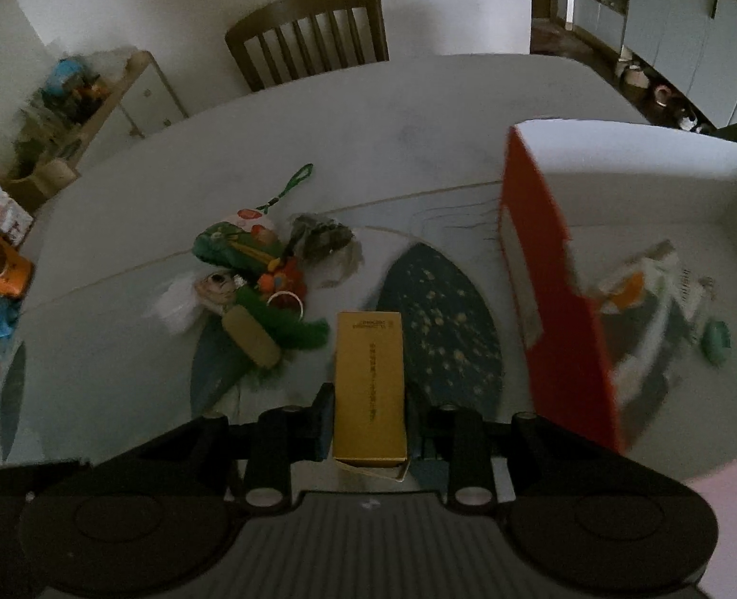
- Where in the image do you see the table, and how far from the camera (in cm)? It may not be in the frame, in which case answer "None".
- [421, 112], 36 cm
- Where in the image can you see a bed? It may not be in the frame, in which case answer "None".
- None
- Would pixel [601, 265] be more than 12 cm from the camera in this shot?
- Yes.
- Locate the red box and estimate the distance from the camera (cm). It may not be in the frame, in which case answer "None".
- [553, 322], 16 cm
